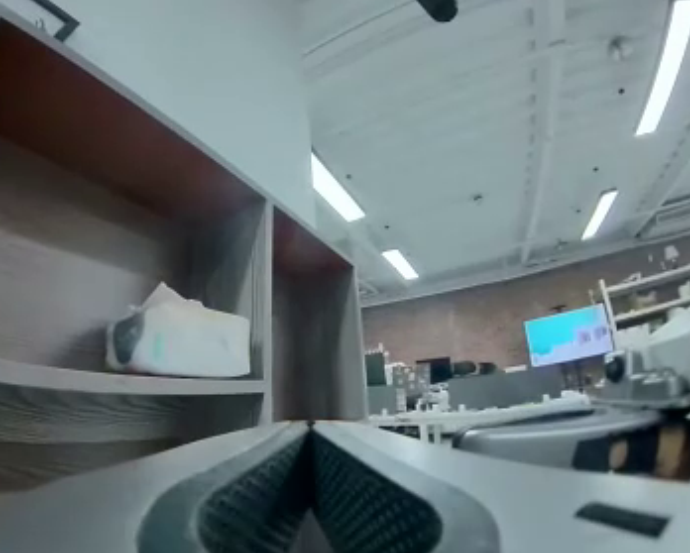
[request] Say the depth of the spot at (80,115). I need it in centimetres. A rough figure will do.
[reply] roughly 17 cm
[request] How far into the scene is the spot at (336,26), counting from the camera? I need it in centimetres. A rough figure will do.
[reply] roughly 143 cm
[request] The spot at (437,135): more than 100 cm from the lens or not?
[reply] yes
[request] How much distance lies between the spot at (286,383) and the spot at (167,337), point to point? I need it in centimetres. A rough figure will do.
[reply] roughly 35 cm
[request] depth from camera for the spot at (359,80)
I need it in centimetres. A rough figure will do.
[reply] roughly 181 cm
[request] Distance between the spot at (437,135) and the spot at (359,80) please
I need it in centimetres. A rough figure will do.
[reply] roughly 89 cm
[request] Assess if the spot at (167,337) is at a larger distance from the camera than the spot at (393,177).
[reply] no
[request] Work out how far the spot at (393,177) is from the spot at (336,26). I need it in centimetres. A rough figure will do.
[reply] roughly 158 cm
